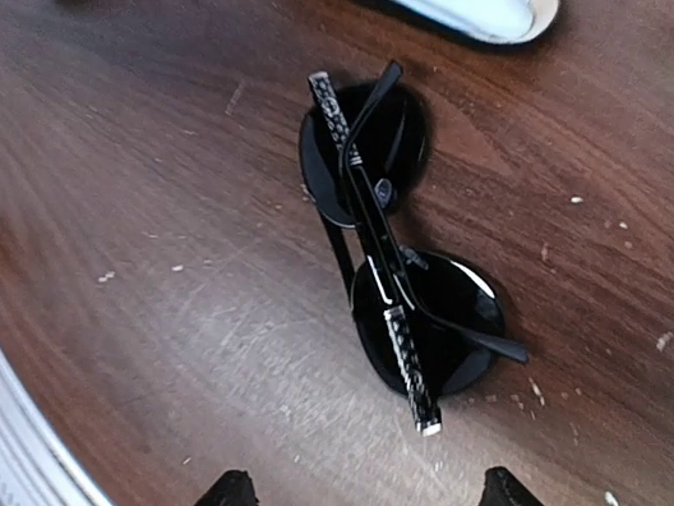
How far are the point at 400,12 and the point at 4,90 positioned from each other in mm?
351

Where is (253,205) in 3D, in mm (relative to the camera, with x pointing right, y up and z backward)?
(-38, 22, -193)

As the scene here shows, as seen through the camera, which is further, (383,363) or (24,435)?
(24,435)

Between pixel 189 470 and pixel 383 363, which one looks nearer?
pixel 383 363

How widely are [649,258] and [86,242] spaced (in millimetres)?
286

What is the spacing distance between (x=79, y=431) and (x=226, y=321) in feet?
0.457

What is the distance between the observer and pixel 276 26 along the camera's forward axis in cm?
20.0

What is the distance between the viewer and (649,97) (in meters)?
0.141

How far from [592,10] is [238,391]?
239 millimetres

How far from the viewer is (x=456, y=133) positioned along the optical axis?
0.549 feet

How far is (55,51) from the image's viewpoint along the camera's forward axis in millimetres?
269

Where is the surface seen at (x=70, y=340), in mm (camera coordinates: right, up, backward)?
(-164, -53, -228)

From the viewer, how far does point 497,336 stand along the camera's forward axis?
149 mm

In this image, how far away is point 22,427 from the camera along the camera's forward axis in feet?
0.802

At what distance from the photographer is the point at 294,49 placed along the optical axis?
19.5 cm

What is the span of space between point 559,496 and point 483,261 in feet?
0.338

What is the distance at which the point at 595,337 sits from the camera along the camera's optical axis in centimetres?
14.3

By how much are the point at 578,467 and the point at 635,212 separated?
104 mm

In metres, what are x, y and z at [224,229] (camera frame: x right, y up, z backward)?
(-0.053, 0.011, -0.197)

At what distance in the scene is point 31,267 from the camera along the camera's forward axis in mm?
248

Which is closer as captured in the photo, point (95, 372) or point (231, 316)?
point (231, 316)

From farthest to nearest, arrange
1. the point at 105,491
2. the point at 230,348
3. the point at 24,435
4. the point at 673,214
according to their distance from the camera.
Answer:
the point at 24,435, the point at 105,491, the point at 230,348, the point at 673,214

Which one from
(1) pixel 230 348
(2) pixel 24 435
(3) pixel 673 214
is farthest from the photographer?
(2) pixel 24 435
